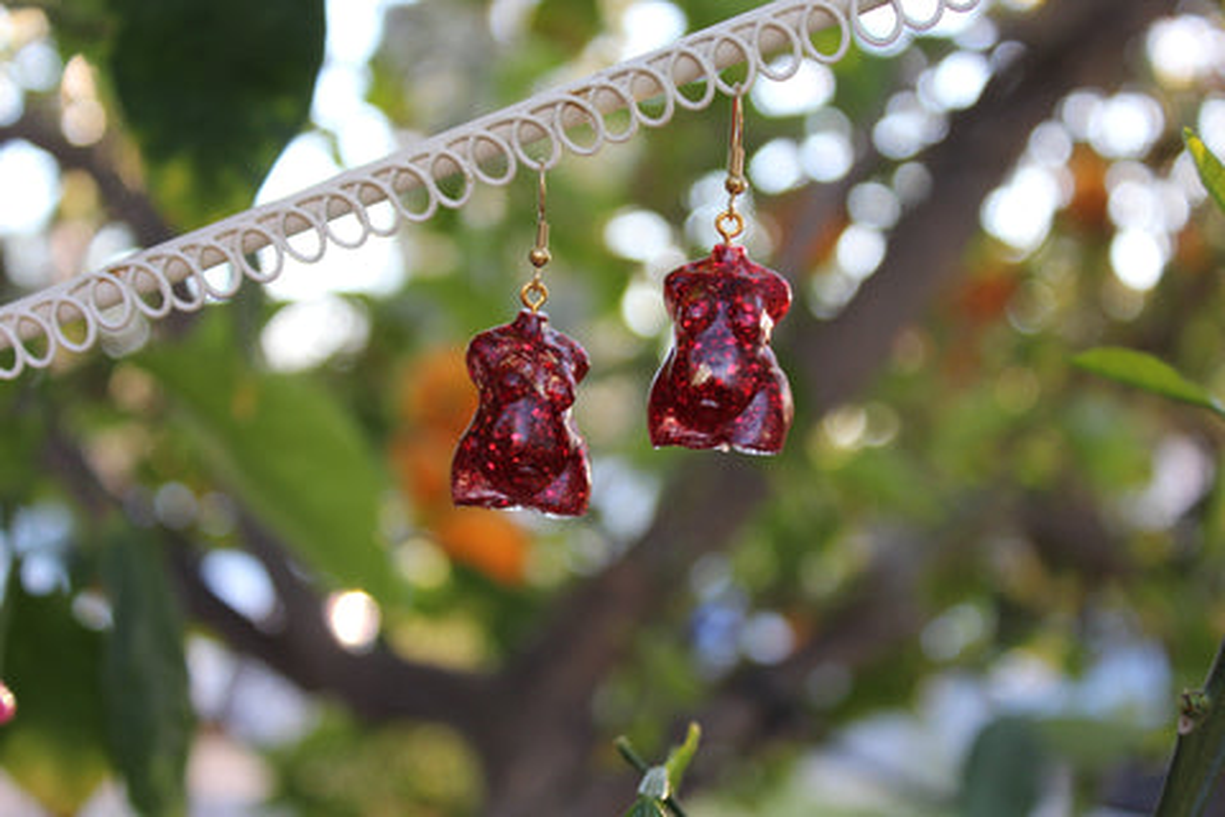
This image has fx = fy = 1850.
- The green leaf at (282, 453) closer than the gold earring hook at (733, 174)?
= no
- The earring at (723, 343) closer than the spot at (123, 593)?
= yes
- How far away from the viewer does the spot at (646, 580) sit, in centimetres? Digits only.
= 58.3
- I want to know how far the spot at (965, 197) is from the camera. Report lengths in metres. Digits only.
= 0.518
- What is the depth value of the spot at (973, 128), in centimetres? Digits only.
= 52.1
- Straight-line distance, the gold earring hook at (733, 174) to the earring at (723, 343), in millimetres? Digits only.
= 23
